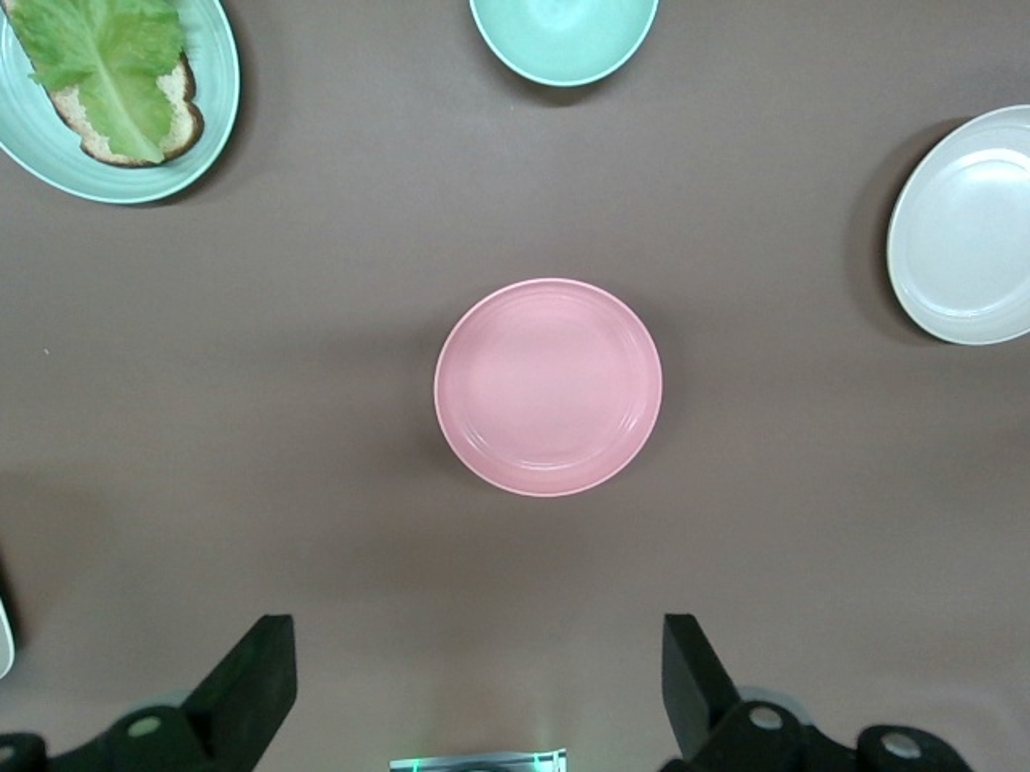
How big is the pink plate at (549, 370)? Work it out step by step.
Physical span ~ 19.7 cm
Opposite edges: (435, 387), (660, 387)
Apparent span = 660 - 435 = 225 px
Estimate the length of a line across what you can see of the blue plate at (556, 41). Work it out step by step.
Physical span ~ 11.2 cm
Opposite edges: (486, 43), (641, 43)
Apparent span = 641 - 486 = 155 px
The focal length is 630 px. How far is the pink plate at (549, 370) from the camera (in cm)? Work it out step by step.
Depth = focal length * physical span / apparent span = 630 * 19.7 / 225 = 55.2 cm
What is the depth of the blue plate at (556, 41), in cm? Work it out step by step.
Depth = focal length * physical span / apparent span = 630 * 11.2 / 155 = 45.5 cm
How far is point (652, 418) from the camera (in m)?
0.553
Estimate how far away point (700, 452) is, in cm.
59.5
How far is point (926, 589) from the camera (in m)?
0.654
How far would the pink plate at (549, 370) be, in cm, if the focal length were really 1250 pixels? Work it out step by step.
Depth = focal length * physical span / apparent span = 1250 * 19.7 / 225 = 109.4 cm
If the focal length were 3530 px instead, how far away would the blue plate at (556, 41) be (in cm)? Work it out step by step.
Depth = focal length * physical span / apparent span = 3530 * 11.2 / 155 = 255.1 cm
